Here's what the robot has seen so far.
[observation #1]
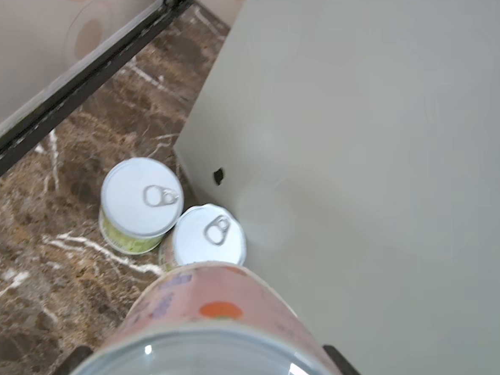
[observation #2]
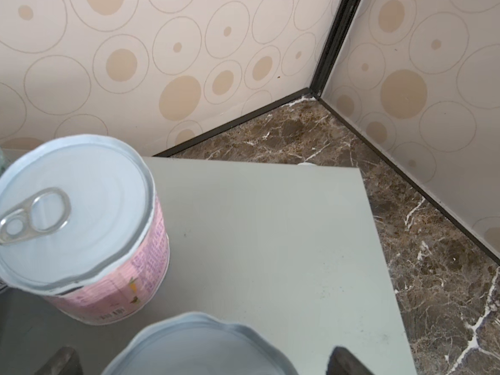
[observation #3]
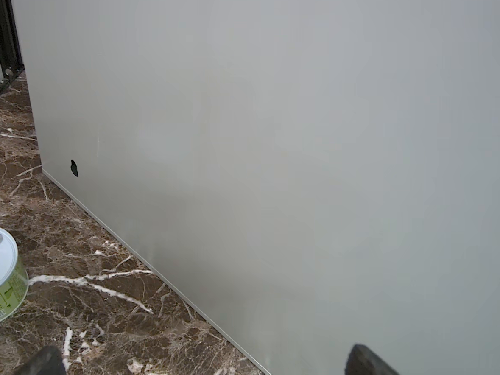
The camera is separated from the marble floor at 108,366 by 27cm.
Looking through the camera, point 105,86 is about 22cm away.
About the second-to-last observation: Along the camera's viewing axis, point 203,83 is 64cm out.
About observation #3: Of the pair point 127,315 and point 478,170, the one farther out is point 127,315.
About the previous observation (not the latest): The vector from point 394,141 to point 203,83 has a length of 50cm.
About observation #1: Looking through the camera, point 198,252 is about 26cm away.
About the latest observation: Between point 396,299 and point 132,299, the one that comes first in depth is point 396,299.
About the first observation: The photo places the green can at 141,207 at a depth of 25cm.
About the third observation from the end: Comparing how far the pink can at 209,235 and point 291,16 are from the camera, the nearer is point 291,16.
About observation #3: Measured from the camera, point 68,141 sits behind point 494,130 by 15cm.
